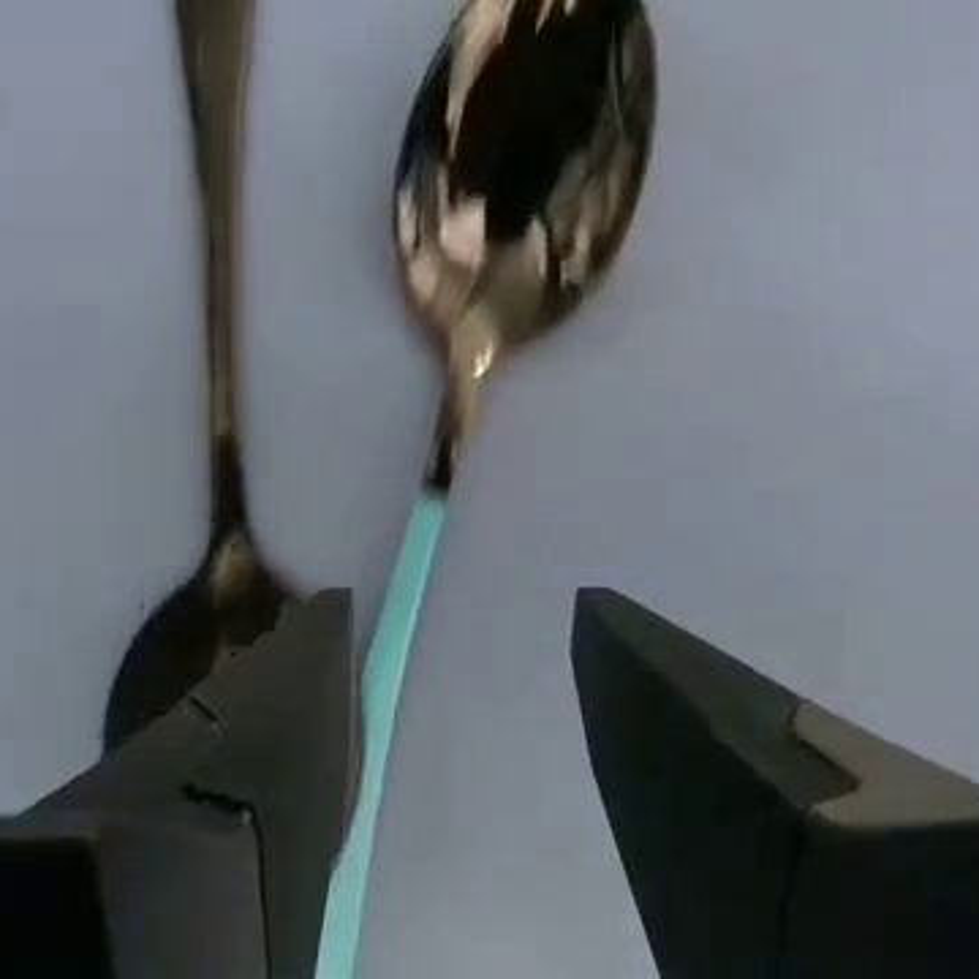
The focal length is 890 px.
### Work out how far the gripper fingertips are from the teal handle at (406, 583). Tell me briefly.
approx 32 millimetres

